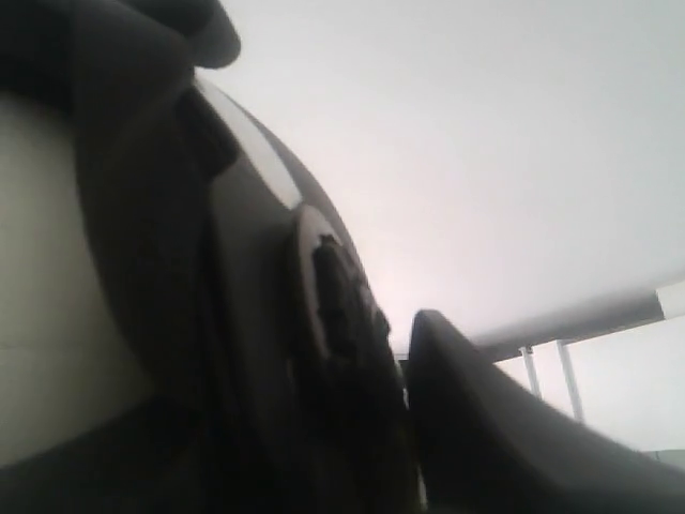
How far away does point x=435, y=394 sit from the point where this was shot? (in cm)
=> approximately 9.7cm
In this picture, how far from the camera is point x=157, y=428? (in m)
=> approximately 0.068m
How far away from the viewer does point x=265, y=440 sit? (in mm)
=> approximately 75mm
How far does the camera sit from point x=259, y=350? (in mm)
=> approximately 77mm
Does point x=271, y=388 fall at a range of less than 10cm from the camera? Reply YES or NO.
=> YES
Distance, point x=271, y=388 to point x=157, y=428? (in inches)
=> approximately 0.6in
